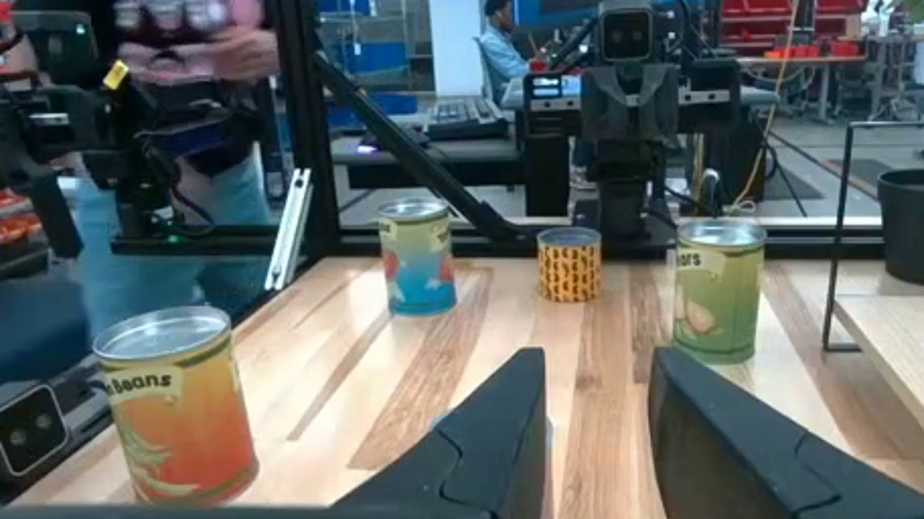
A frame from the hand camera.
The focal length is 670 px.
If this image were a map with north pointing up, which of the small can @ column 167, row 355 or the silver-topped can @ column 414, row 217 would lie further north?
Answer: the silver-topped can
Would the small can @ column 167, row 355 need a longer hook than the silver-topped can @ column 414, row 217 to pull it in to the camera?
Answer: no
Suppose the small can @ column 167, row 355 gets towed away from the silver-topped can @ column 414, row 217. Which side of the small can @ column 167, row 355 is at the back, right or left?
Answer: right
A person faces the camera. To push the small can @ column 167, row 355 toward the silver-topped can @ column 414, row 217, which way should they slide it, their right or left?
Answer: left
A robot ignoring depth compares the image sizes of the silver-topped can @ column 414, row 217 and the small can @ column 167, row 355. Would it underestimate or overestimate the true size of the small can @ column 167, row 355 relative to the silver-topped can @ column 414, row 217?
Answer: overestimate
